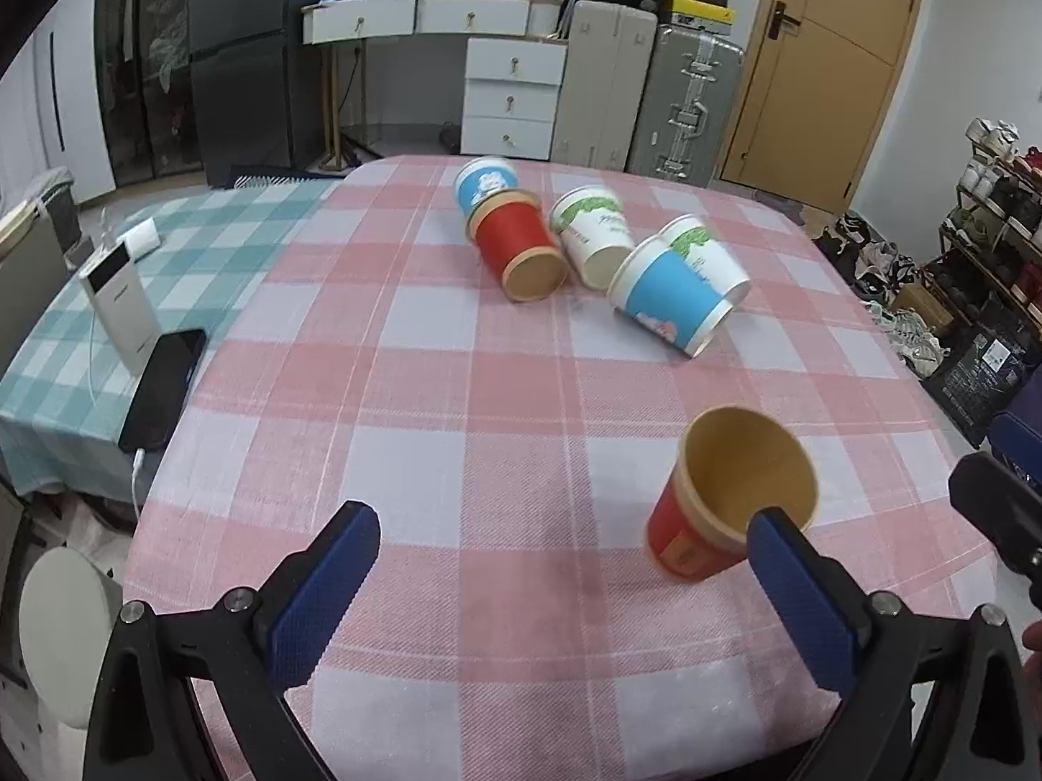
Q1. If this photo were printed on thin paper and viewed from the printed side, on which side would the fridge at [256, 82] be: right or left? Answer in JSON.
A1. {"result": "left"}

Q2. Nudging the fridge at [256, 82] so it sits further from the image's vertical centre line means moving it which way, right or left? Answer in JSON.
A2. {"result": "left"}

